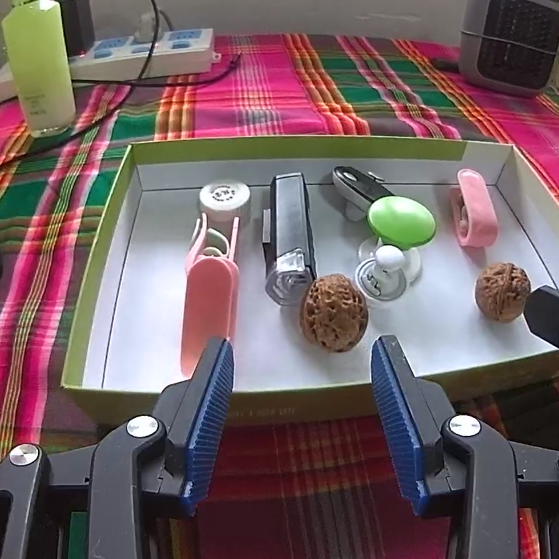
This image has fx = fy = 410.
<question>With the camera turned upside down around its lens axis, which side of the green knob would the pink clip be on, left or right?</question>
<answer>right</answer>
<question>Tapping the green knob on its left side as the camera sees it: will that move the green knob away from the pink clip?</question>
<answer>yes</answer>
